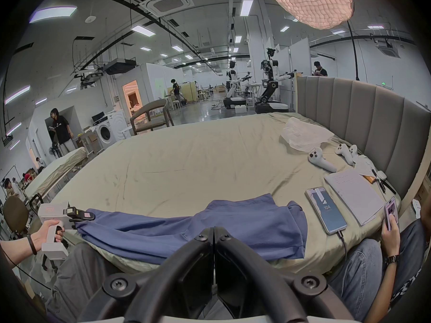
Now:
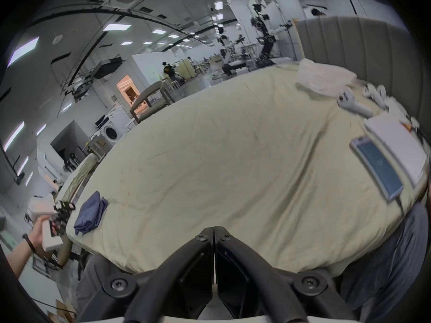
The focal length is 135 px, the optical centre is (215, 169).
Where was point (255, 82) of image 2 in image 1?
[247, 128]
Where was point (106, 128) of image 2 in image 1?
[102, 126]
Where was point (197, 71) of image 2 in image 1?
[200, 97]
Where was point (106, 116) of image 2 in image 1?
[105, 115]
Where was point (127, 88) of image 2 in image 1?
[131, 93]
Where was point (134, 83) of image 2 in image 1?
[139, 90]
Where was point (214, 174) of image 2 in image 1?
[199, 198]
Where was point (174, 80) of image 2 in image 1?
[176, 99]
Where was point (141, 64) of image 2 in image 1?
[151, 74]
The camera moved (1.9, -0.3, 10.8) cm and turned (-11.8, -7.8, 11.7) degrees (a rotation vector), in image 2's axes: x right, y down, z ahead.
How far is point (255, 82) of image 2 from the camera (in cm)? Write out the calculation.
Same point in image 1: (247, 128)
Lens distortion: too large to triangulate
Estimated depth: about 61.6 cm
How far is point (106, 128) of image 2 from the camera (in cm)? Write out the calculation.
Same point in image 1: (102, 126)
Lens distortion: too large to triangulate
Estimated depth: about 238.9 cm
